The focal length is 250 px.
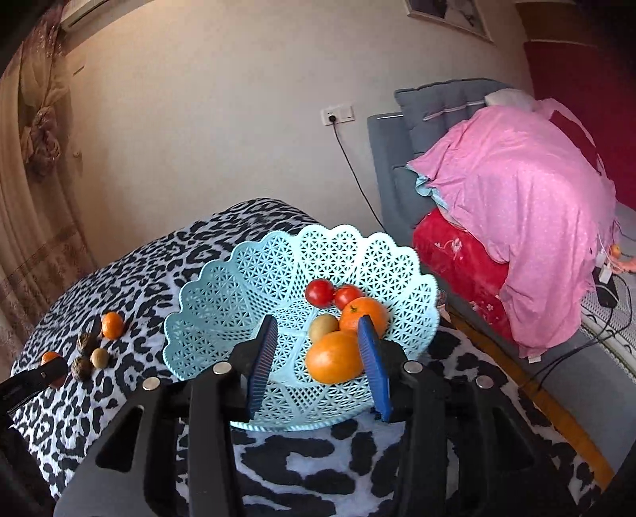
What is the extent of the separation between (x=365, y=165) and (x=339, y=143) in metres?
0.193

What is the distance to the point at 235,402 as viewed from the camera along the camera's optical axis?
6.5 centimetres

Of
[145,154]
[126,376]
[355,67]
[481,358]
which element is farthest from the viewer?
[355,67]

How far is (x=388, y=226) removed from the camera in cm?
138.6

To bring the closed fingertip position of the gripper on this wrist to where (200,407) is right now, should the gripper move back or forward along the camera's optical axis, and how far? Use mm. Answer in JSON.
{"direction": "back", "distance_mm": 73}

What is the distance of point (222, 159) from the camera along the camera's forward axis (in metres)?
1.037

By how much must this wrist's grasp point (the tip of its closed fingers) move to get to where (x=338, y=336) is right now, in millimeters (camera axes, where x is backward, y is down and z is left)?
(-30, 14, -15)

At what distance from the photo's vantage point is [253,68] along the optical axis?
0.883 m

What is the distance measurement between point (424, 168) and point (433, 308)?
109.5cm

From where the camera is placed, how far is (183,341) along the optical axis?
169mm

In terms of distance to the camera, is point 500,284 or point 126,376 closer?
point 126,376

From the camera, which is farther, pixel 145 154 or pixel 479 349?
pixel 145 154

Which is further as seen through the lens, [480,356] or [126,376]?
[126,376]

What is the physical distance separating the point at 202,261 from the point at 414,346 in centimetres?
33.9

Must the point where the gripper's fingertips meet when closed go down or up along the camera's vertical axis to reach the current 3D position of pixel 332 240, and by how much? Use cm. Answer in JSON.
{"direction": "up", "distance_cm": 5.9}

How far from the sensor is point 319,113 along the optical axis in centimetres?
108.7

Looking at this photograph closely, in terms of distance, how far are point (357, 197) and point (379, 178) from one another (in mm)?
165

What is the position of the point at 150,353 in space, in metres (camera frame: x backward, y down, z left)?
(-0.218, 0.105, 0.187)

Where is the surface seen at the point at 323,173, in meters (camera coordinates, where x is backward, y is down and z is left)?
(-1.213, -0.455, -0.043)

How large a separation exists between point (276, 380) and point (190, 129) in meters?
1.172

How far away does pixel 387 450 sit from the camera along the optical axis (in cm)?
11.0

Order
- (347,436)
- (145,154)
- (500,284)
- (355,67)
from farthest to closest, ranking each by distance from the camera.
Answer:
(355,67)
(145,154)
(500,284)
(347,436)

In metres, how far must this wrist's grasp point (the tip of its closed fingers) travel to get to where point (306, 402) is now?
0.062

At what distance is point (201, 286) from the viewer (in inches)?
8.73

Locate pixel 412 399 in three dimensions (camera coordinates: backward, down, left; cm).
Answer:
(-6.4, 4.4, -3.1)

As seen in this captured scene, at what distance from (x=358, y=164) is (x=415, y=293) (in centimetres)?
121.3

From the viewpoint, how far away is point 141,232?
40.51 inches
